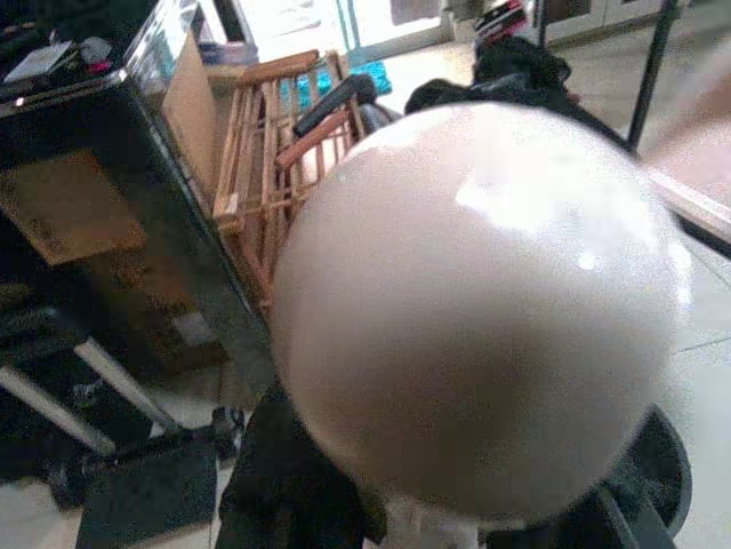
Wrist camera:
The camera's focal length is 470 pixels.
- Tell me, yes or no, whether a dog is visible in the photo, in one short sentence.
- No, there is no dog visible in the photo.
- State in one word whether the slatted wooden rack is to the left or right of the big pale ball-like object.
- Left
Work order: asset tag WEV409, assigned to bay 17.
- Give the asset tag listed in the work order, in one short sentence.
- The asset tag is WEV409.
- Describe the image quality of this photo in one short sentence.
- The photo is grainy and somewhat blurry, with washed-out bright areas near the top.
- What's the distance between the round pale knob at (x=480, y=309) and the point at (x=239, y=94), in cm?
- I get 103.2 centimeters.
